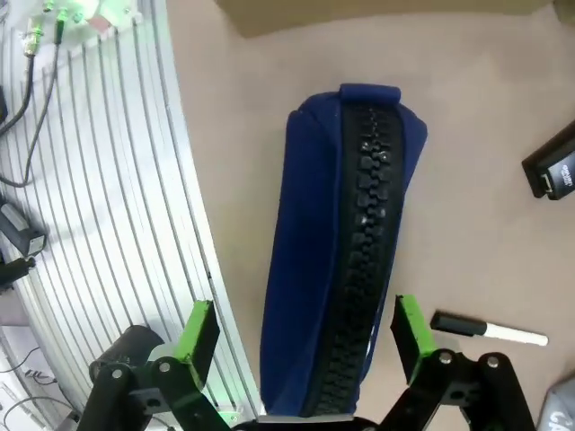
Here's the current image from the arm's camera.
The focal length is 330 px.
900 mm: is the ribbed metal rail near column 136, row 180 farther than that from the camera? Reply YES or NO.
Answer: NO
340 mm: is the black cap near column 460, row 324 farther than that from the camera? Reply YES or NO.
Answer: NO
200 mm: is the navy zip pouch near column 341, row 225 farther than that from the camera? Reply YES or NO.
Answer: NO
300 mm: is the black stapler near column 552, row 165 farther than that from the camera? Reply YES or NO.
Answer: NO
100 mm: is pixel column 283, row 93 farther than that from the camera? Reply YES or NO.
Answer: YES
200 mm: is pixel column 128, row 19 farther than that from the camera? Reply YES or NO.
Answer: YES
